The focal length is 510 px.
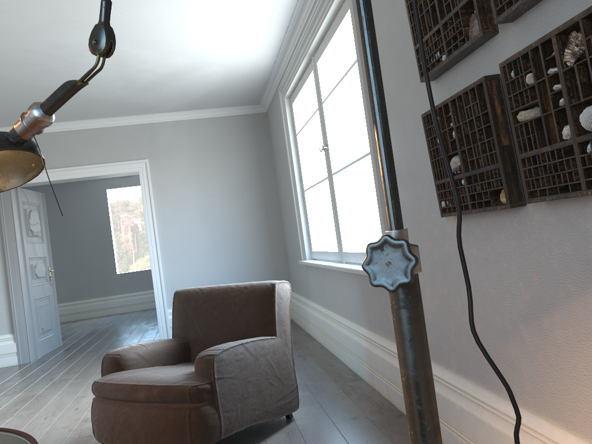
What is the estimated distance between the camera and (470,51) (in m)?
1.73

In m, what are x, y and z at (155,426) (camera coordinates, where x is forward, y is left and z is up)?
(2.30, 0.63, -0.93)

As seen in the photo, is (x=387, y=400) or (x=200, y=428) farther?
(x=387, y=400)

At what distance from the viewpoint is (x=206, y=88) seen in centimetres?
554

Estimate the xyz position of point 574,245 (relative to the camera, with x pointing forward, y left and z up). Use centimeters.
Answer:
(139, -75, -7)

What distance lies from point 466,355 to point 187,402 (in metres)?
1.23

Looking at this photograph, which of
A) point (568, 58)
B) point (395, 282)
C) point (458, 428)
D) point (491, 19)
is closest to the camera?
point (395, 282)

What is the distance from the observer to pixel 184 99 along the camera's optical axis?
584 cm

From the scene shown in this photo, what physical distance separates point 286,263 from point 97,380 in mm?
3984

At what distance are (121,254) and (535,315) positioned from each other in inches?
463

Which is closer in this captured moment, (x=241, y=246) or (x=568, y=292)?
(x=568, y=292)

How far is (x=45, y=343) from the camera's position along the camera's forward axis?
638 cm

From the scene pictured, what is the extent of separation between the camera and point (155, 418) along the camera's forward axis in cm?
231

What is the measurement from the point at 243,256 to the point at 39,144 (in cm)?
276

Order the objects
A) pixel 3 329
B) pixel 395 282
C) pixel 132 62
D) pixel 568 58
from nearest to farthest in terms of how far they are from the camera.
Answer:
pixel 395 282 < pixel 568 58 < pixel 132 62 < pixel 3 329

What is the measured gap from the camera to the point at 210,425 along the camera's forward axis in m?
2.30

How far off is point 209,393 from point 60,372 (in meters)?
3.47

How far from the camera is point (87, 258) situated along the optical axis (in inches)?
390

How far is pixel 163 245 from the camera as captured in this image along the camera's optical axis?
626cm

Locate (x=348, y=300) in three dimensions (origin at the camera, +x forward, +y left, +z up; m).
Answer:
(3.78, -0.39, -0.61)

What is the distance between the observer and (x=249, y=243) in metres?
6.44

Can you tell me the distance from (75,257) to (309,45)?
25.2ft

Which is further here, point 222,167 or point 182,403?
point 222,167
